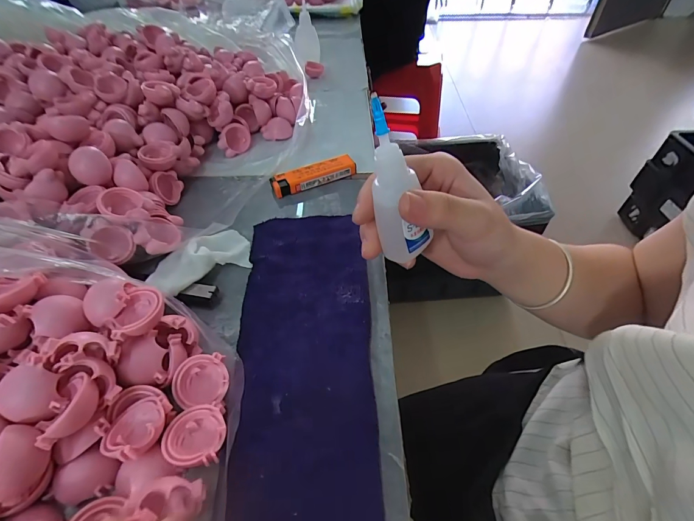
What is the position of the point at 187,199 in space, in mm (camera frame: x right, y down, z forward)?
(-145, -56, 317)

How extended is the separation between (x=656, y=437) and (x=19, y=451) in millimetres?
316

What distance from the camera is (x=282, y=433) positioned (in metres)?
0.183

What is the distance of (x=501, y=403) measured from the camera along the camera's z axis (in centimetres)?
35.5

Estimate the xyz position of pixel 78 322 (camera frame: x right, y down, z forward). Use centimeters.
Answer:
(-14.9, 3.4, 19.3)

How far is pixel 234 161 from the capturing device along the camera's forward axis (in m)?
0.354

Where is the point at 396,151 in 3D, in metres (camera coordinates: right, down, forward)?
(0.025, -0.057, 0.181)

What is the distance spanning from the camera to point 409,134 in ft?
5.781

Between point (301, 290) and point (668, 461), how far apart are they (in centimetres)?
22.8

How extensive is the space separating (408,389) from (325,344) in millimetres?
1088

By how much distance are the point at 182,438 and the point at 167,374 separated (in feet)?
0.114

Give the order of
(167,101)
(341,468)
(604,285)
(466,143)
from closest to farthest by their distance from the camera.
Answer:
(341,468) → (604,285) → (167,101) → (466,143)

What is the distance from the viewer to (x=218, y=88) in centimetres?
36.4

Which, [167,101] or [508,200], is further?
[508,200]

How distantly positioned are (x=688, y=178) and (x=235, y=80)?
1522 mm

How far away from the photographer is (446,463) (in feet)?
1.124

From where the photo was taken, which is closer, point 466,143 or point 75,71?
point 75,71

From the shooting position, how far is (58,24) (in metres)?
0.464

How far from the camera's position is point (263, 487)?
0.543 ft

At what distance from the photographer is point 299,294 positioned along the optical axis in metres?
0.241

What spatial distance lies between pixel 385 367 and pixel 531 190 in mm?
900

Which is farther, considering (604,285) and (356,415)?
(604,285)

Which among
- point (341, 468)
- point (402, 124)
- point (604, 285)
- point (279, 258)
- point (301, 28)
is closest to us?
point (341, 468)
